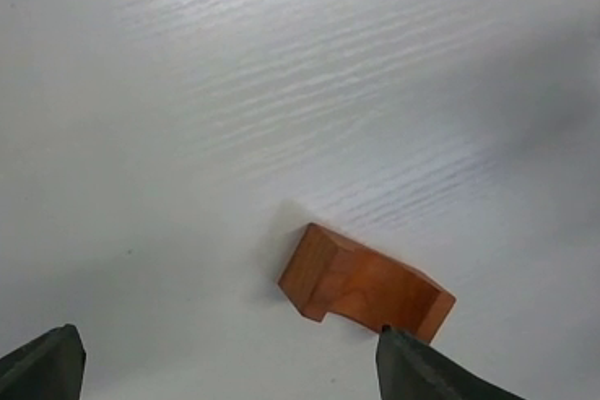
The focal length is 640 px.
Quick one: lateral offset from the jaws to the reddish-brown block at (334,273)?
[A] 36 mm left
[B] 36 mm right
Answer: B
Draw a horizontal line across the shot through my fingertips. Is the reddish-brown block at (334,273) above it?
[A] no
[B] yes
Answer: B
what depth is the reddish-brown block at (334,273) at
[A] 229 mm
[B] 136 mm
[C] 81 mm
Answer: A
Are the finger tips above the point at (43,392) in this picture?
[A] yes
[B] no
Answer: A
